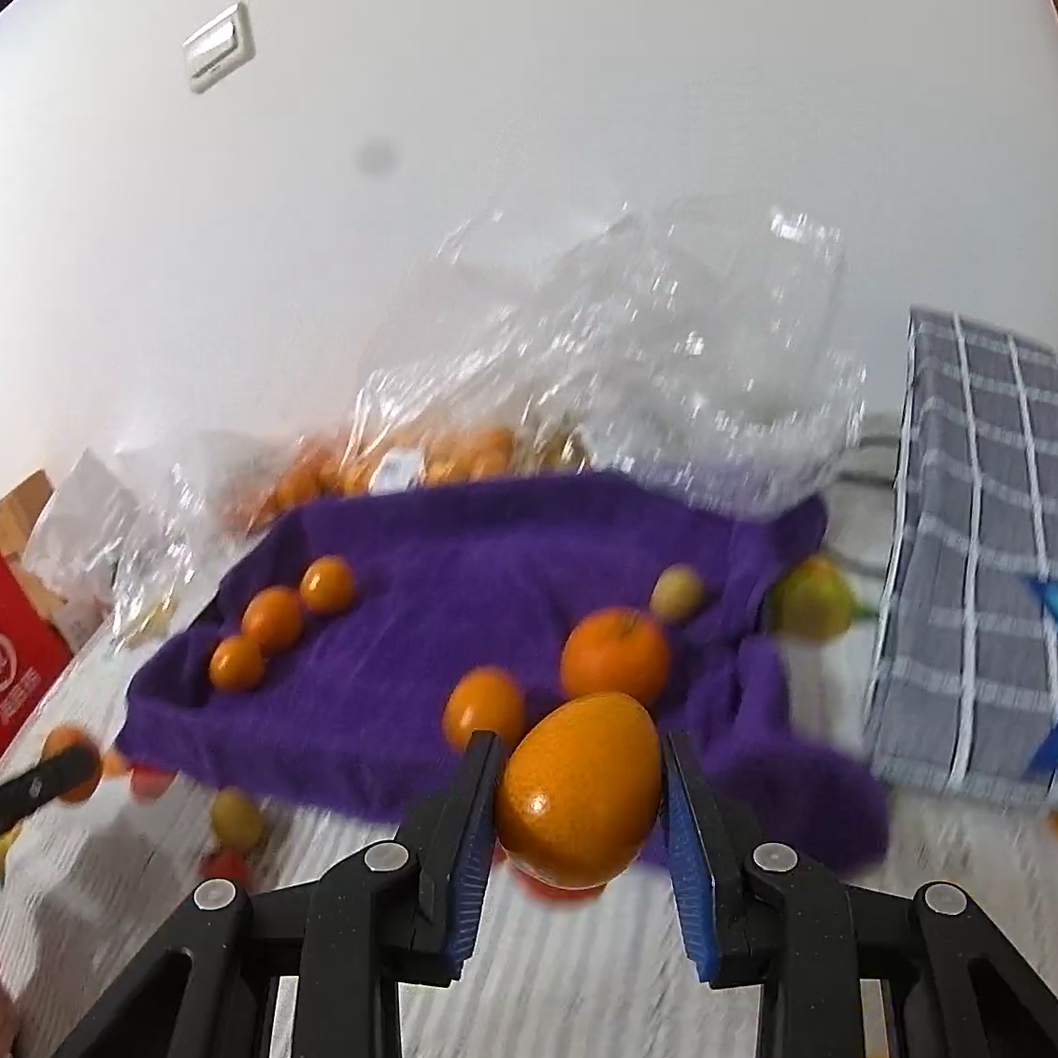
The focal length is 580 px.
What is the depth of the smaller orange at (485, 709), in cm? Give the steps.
Actual size ≈ 3.2 cm
Endpoints: (444, 709), (525, 709)
Apparent size = 525 - 444 = 81 px
Distance = focal length · actual size / apparent size = 580 · 3.2 / 81 = 22.9 cm
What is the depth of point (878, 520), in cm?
30.0
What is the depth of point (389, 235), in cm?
42.1
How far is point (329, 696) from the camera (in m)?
0.27
